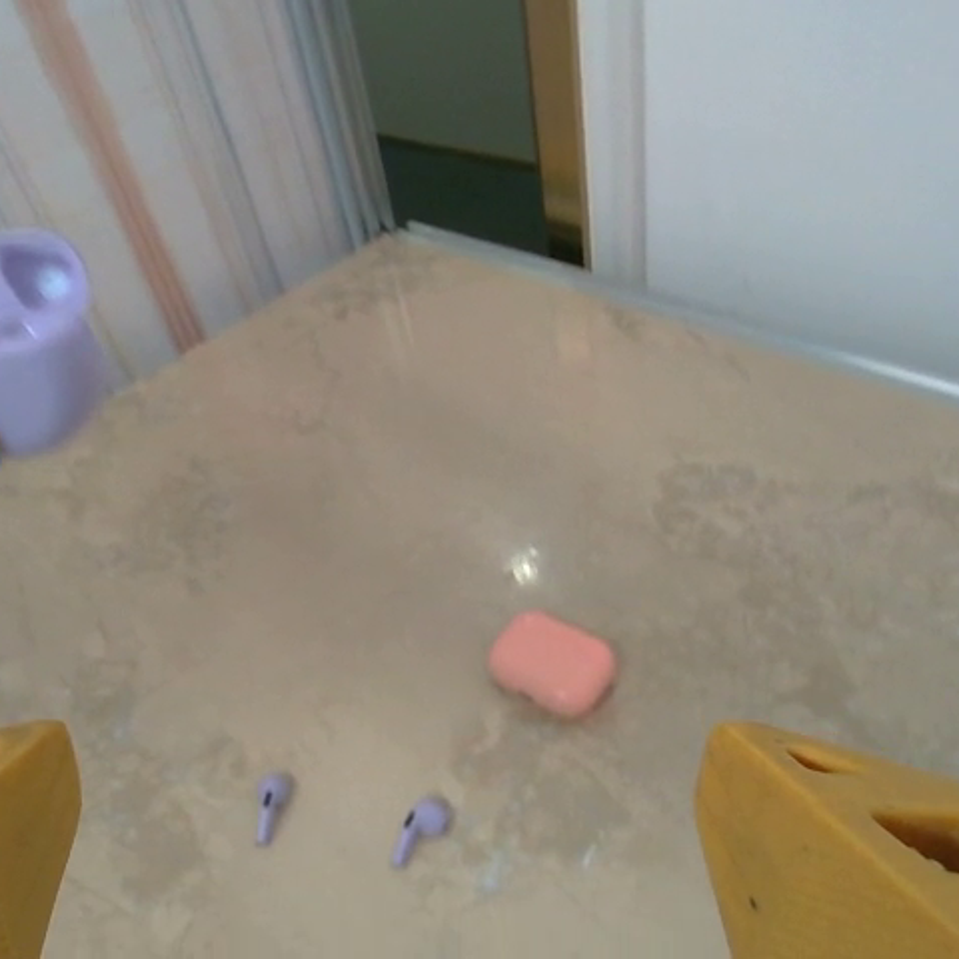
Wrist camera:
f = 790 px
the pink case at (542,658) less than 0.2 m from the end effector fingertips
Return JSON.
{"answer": false}
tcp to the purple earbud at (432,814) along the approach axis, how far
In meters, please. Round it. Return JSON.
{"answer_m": 0.18}
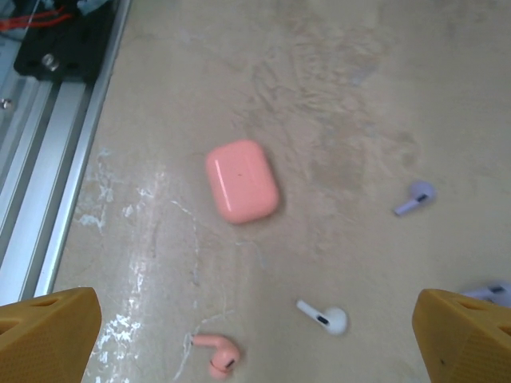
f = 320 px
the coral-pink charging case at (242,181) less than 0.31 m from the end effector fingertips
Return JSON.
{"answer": true}
